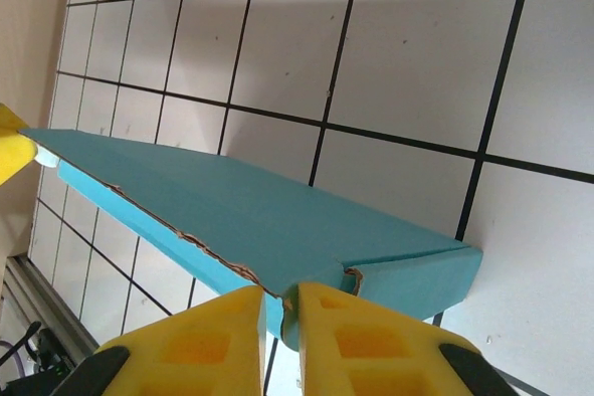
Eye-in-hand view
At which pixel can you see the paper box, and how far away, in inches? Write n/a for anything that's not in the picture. (253, 204), 6 inches
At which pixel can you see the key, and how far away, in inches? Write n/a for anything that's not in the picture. n/a
